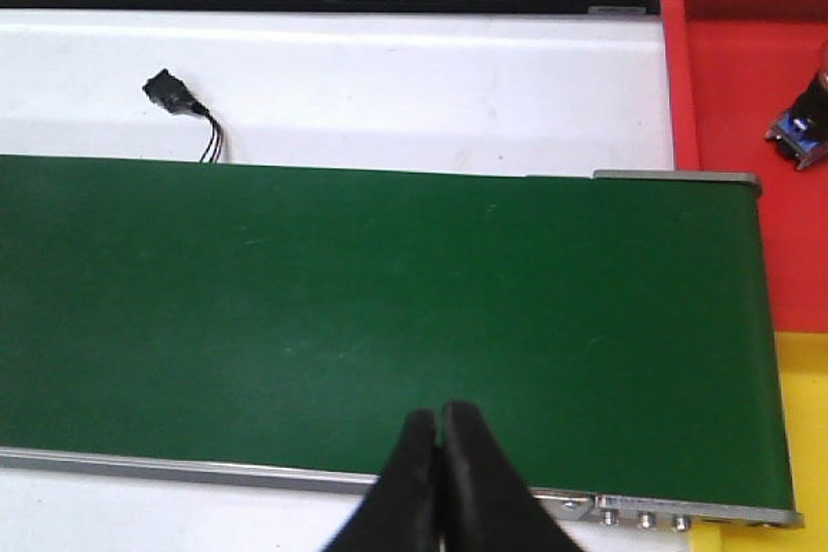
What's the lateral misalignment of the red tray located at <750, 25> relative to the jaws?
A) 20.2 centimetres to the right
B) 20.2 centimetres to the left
A
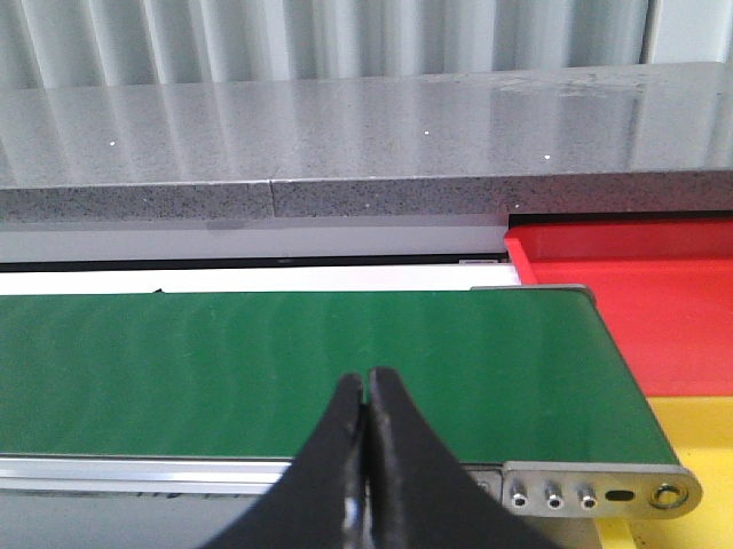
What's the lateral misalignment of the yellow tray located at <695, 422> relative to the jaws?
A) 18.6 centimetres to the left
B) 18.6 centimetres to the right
B
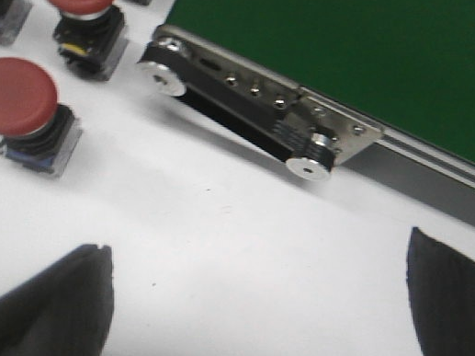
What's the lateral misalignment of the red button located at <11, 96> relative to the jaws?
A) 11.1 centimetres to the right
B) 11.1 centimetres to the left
B
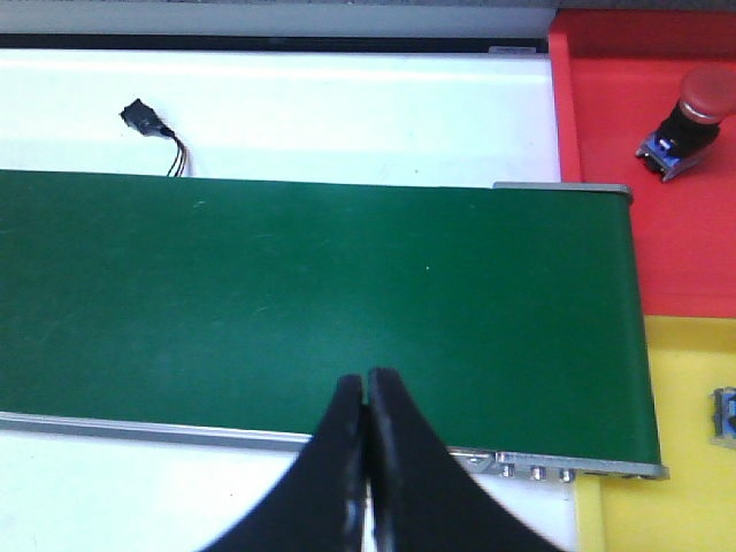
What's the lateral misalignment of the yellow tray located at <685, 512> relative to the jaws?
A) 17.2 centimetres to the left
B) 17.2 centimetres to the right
B
